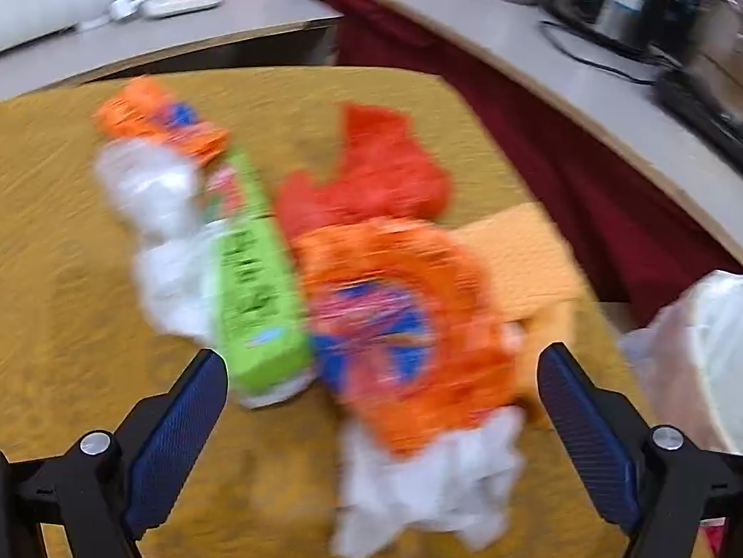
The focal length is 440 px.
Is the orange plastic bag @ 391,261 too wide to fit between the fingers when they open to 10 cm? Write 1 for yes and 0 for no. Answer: 0
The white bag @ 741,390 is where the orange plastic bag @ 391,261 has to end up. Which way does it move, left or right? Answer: Right
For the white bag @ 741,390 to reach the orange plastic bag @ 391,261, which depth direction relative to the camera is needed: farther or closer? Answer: Closer
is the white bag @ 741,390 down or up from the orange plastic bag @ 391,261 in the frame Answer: Down
